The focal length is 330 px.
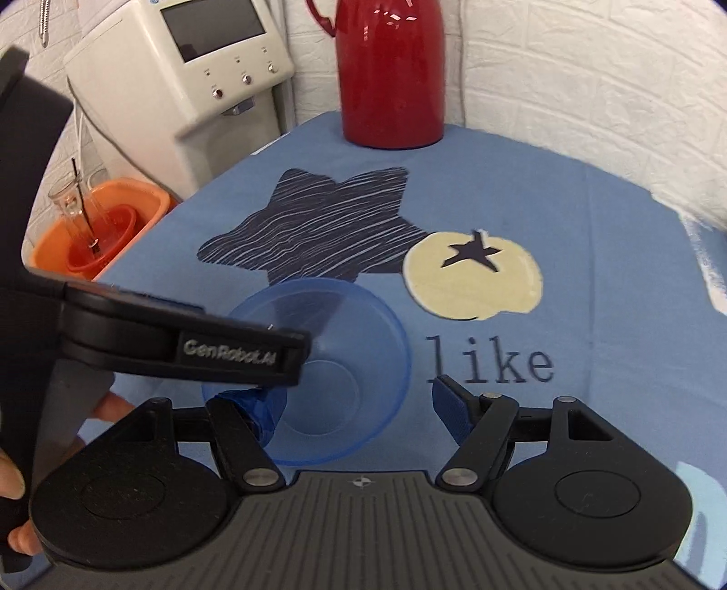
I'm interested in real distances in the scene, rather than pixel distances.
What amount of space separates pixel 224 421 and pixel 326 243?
212mm

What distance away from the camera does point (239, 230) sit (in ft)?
0.981

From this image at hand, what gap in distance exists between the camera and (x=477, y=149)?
0.382 meters

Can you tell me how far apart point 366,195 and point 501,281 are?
0.508 feet

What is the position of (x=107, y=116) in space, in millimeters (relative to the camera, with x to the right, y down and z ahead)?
(-475, -335, 429)

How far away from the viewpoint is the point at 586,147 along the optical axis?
0.357m

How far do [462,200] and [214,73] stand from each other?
36.8 cm

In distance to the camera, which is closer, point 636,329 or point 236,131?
point 636,329

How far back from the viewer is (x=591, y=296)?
0.733 ft

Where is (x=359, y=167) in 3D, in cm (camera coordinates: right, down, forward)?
(-0.4, -14.3, 35.8)

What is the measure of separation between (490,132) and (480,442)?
472mm

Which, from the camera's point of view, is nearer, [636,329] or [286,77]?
[636,329]

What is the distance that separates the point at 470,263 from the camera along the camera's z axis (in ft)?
0.827

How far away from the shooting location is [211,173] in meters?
0.490

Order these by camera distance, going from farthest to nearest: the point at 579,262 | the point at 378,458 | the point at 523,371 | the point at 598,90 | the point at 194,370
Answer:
the point at 598,90 → the point at 579,262 → the point at 523,371 → the point at 378,458 → the point at 194,370

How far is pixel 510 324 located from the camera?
21.3 cm

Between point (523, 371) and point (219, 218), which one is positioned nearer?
point (523, 371)

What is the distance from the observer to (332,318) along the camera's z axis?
0.642 feet

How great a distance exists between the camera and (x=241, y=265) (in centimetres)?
26.6

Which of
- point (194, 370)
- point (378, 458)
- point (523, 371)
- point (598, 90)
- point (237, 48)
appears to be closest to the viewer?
point (194, 370)

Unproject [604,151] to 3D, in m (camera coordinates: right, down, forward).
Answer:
(0.328, -0.197, 0.345)

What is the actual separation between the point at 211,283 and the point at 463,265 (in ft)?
0.653

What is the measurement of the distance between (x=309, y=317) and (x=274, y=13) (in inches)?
20.75
